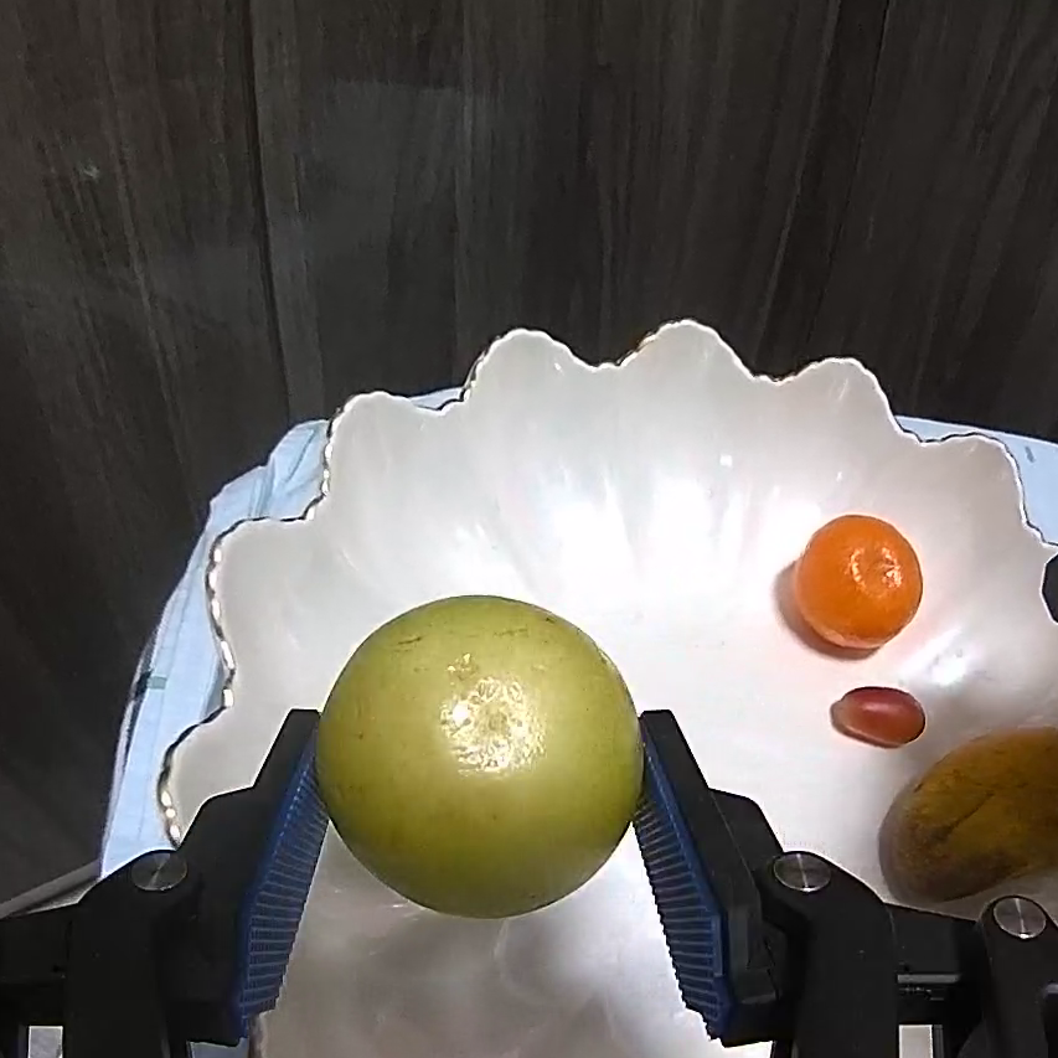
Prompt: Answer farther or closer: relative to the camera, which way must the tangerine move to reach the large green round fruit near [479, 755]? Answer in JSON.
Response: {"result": "closer"}

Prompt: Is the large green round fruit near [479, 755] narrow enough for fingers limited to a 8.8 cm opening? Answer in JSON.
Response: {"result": true}

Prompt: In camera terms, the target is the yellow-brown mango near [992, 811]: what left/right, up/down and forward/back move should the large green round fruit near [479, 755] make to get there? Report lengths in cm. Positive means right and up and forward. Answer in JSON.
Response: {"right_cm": 14.1, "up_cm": -5.0, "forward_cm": 7.6}

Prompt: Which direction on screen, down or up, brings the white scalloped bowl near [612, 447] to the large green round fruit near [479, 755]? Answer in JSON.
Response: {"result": "down"}

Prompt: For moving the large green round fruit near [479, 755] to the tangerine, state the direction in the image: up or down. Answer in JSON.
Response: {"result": "up"}

